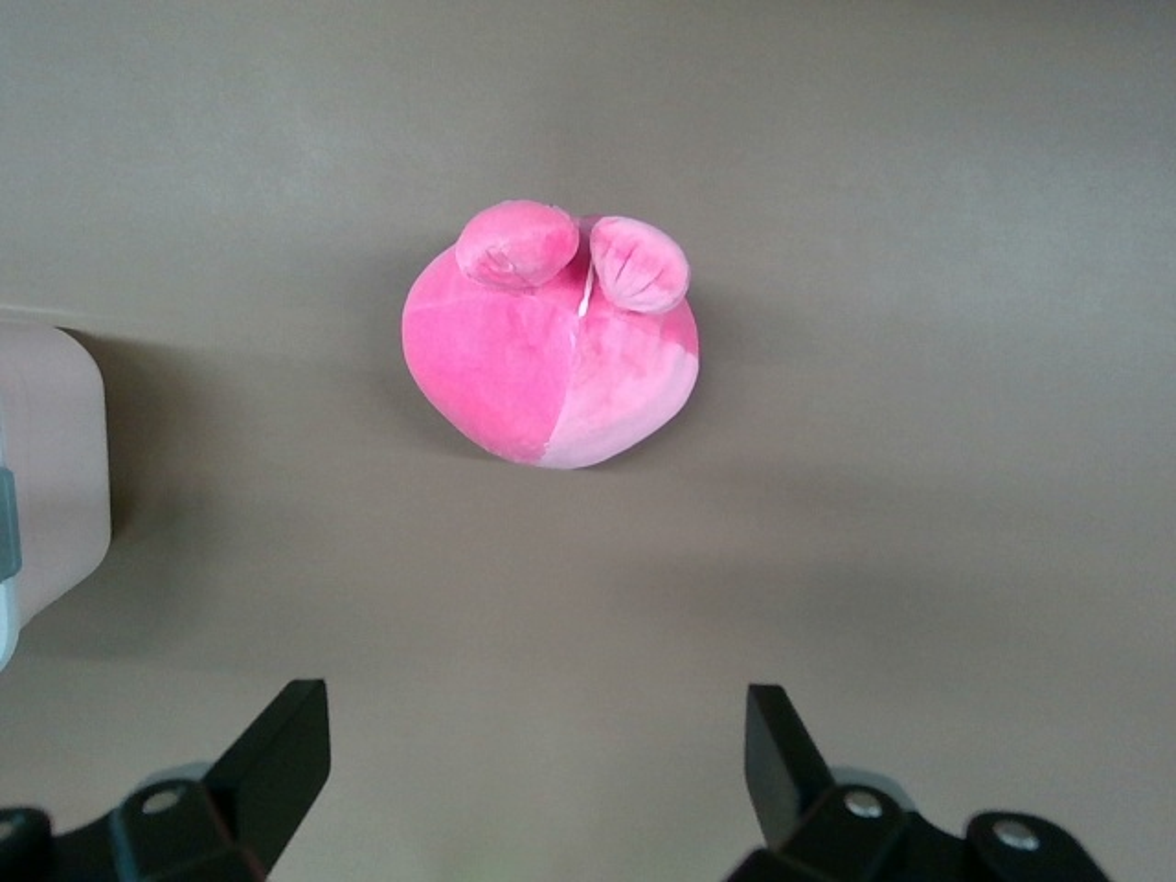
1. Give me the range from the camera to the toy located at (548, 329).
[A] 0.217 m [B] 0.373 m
B
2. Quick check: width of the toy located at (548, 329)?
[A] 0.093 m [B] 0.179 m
B
